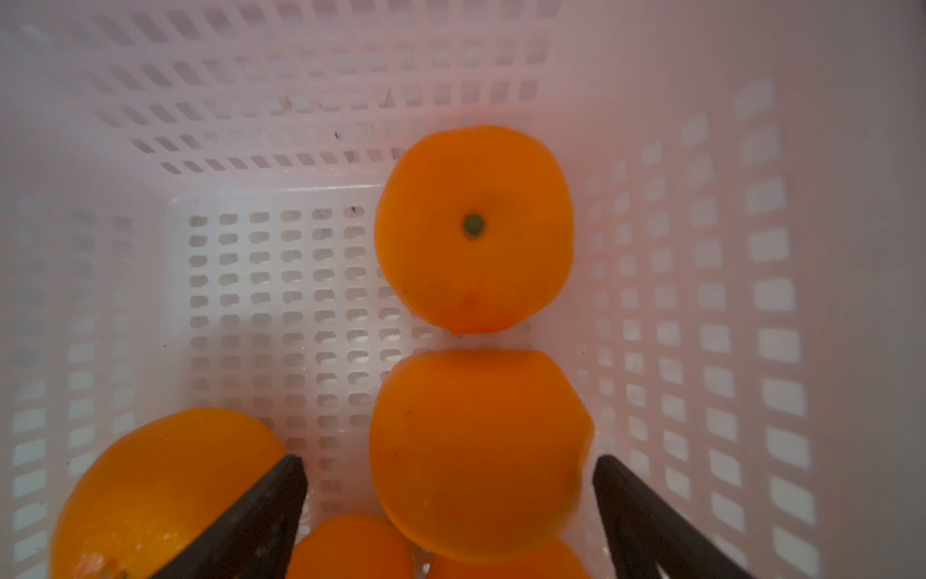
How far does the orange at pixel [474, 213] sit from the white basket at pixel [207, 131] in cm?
11.5
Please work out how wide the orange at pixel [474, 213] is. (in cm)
6.8
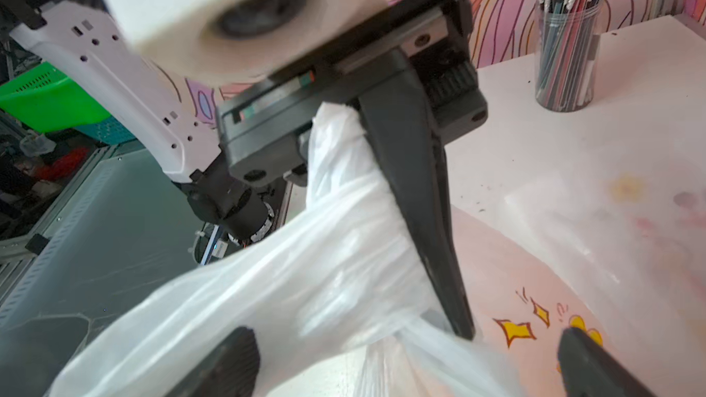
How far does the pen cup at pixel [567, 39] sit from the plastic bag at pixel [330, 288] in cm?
46.2
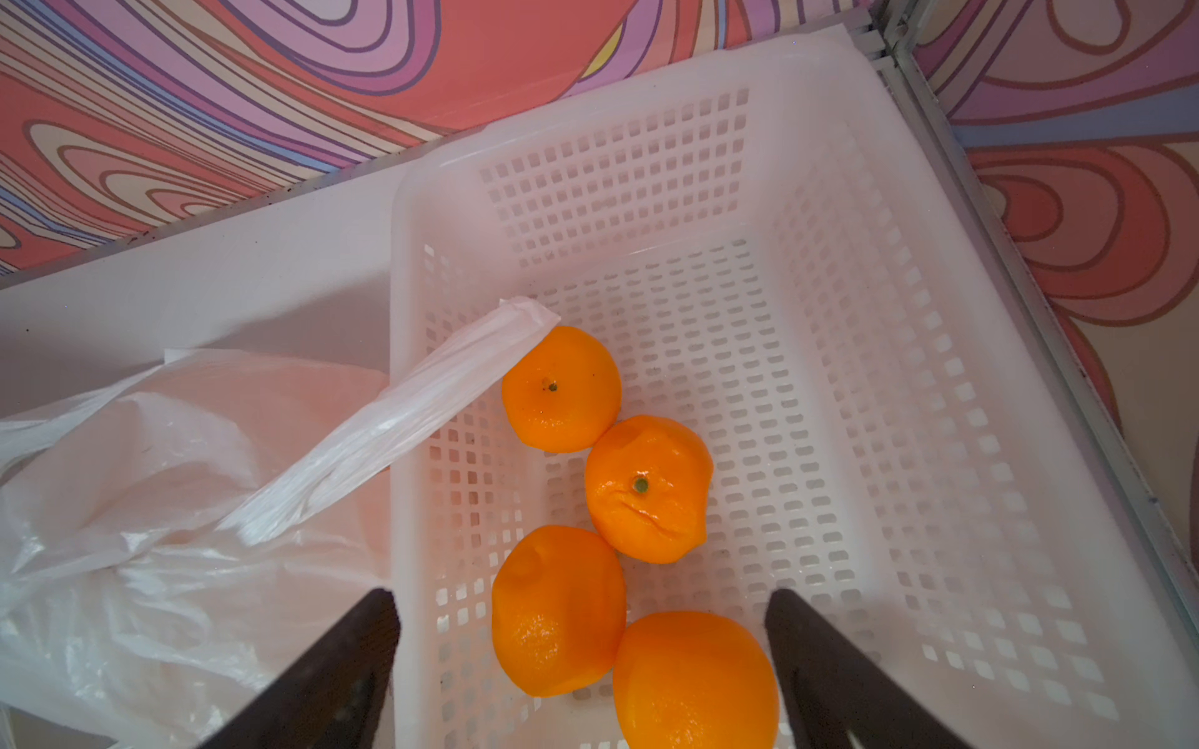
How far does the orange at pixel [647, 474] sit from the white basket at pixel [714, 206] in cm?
18.9
